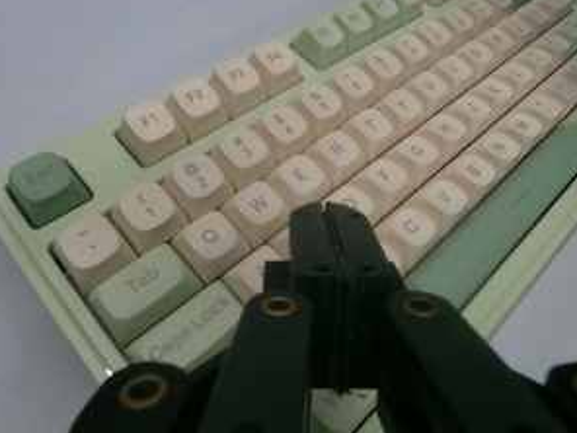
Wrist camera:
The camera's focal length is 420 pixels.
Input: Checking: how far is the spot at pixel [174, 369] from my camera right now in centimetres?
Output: 6.1
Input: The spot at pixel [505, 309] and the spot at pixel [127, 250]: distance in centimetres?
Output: 11.8
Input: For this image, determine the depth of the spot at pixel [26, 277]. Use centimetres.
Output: 11.9
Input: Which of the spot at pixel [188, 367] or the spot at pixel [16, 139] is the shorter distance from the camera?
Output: spot at pixel [188, 367]
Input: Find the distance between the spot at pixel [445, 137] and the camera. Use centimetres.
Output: 16.2
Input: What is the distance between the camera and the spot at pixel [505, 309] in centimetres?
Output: 13.5
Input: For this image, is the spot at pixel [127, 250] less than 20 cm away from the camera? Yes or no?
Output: Yes.
